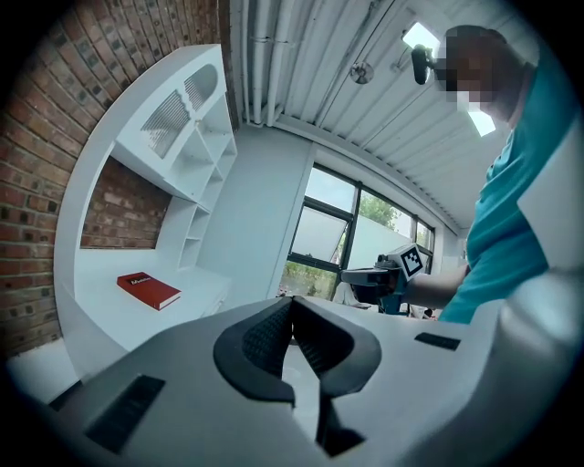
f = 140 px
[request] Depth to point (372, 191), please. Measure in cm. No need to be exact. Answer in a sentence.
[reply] Seen from the camera, point (372, 191) lies at a depth of 230 cm.
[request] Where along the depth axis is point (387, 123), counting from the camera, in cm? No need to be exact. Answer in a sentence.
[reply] Along the camera's viewing axis, point (387, 123) is 125 cm out.
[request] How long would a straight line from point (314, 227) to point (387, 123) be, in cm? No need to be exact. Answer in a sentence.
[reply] Taking depth into account, point (314, 227) and point (387, 123) are 176 cm apart.
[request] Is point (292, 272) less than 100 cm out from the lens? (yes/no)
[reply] no
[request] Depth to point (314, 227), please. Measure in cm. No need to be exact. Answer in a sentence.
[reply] The estimated depth of point (314, 227) from the camera is 207 cm.
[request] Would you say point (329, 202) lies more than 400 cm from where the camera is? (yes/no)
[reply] no
